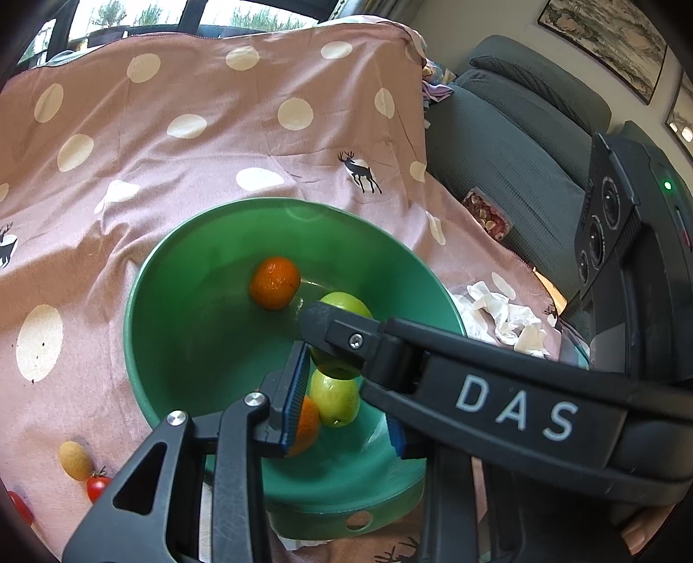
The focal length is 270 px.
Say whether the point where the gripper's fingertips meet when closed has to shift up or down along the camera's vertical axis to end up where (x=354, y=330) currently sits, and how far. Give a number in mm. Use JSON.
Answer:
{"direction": "up", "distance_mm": 19}

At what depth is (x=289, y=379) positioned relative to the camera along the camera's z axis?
91 millimetres

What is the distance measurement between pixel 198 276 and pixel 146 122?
1.121 ft

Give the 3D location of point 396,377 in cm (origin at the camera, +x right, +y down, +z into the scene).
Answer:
(1.3, 2.6, 6.9)

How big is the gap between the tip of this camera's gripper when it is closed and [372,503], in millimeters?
75

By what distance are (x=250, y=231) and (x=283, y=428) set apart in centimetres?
16.0

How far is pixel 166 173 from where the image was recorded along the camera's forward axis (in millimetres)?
266

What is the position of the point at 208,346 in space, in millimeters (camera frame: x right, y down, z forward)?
(-100, 45, 169)

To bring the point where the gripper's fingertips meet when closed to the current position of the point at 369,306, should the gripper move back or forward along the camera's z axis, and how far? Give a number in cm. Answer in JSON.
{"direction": "forward", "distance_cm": 11.2}

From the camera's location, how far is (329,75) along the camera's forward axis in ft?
1.336

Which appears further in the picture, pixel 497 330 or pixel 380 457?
pixel 497 330

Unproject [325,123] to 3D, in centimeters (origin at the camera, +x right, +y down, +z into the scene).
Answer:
(-4.0, -29.8, 43.0)

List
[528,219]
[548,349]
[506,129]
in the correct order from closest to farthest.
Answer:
1. [548,349]
2. [528,219]
3. [506,129]

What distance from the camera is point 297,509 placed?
0.071 m

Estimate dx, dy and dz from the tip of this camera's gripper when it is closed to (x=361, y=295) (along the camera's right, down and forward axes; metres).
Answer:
(0.013, -0.024, 0.113)

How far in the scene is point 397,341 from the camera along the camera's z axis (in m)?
0.072

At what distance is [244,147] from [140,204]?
0.712 feet

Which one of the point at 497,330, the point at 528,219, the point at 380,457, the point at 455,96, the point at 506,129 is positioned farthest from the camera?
the point at 455,96

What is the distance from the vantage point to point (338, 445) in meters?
0.157

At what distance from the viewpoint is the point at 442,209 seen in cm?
54.8

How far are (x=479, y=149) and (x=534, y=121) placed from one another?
0.925ft

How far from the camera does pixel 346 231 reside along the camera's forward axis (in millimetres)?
219

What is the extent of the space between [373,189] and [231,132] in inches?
10.66

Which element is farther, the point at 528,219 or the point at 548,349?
the point at 528,219

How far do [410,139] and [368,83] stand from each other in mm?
163

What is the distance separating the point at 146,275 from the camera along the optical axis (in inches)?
4.37

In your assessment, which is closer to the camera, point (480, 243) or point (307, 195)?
point (307, 195)
